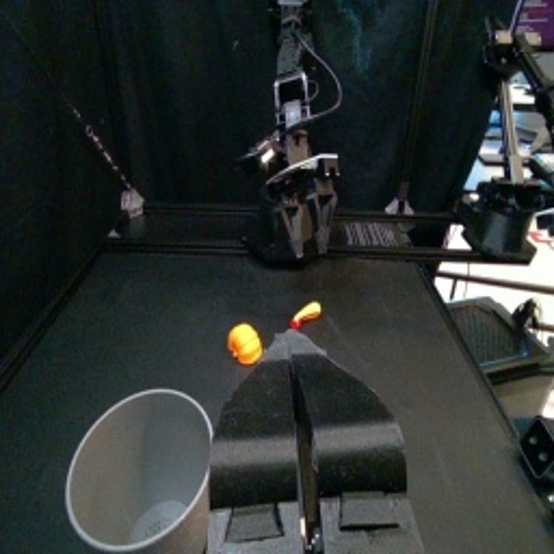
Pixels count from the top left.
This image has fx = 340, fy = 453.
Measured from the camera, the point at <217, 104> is 96.1 centimetres away.
